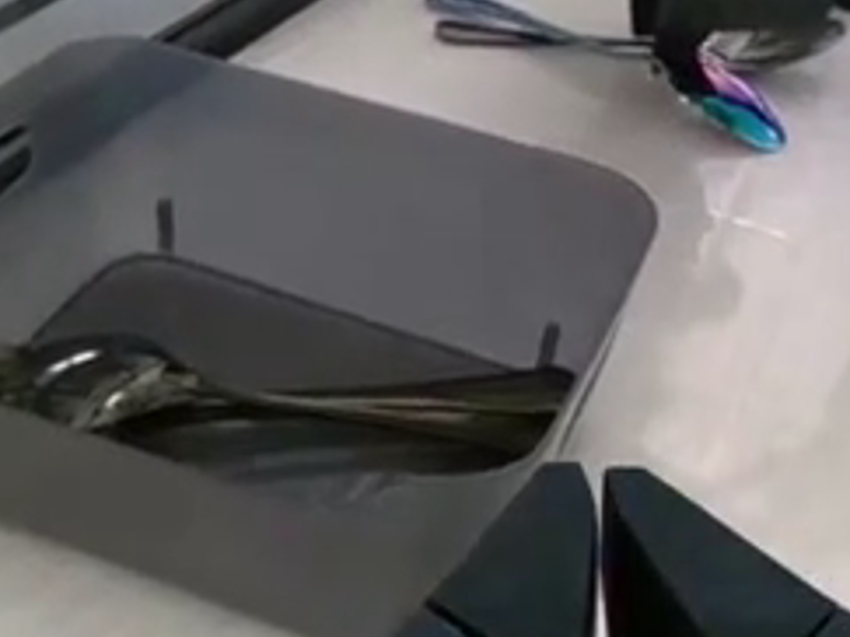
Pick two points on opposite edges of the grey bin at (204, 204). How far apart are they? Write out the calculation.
True size: about 15.4 cm
Edges: (107, 558), (282, 78)
Size in pixels = sqrt((282 - 107)^2 + (558 - 78)^2) = 511 px
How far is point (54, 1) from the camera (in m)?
2.179
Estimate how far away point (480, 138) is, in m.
0.342
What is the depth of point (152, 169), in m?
0.385
